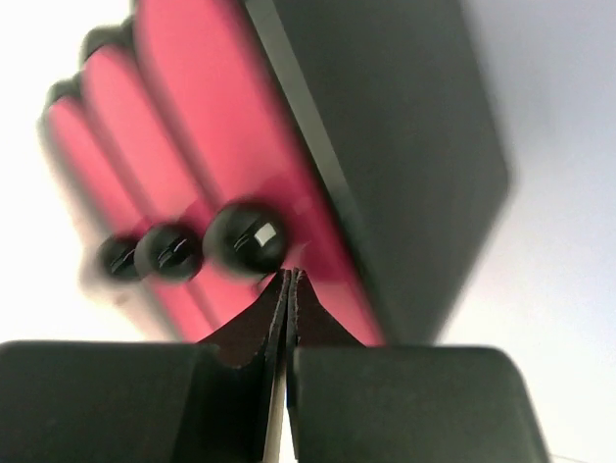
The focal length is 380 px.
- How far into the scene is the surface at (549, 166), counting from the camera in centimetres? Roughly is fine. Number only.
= 29
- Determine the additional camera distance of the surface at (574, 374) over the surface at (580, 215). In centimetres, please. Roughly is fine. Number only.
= 8
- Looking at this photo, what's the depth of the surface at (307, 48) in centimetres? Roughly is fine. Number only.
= 13
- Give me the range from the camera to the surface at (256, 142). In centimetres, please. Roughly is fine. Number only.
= 13
